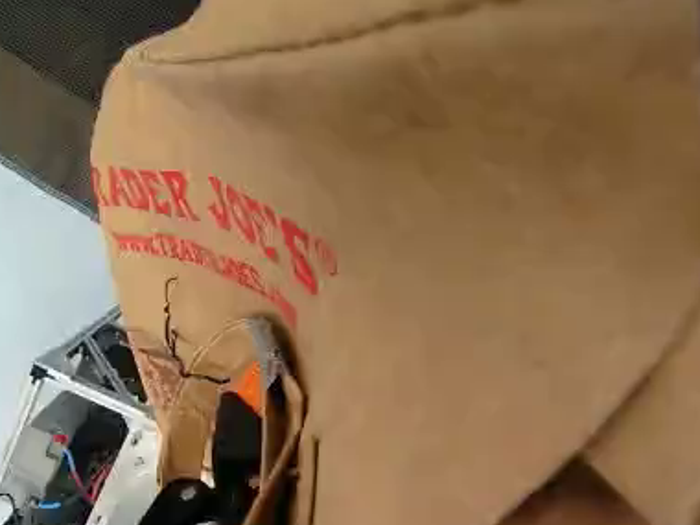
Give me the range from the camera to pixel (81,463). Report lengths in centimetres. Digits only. 70.9
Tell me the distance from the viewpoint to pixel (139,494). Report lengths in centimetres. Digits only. 59.5
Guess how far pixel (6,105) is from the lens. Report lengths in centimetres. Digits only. 47.3
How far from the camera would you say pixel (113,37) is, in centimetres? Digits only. 48.2
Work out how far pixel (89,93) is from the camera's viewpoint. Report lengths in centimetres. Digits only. 48.6
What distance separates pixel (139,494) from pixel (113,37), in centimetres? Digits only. 61.5
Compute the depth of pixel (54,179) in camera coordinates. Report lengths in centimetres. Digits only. 49.3
